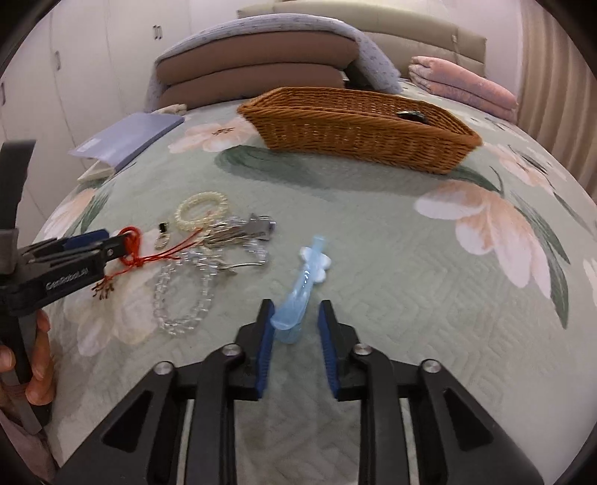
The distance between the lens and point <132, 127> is 38.5 cm.
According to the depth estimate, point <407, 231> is 17.0 cm from the camera.
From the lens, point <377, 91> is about 60.3 cm away.
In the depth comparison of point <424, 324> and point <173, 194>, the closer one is point <424, 324>.
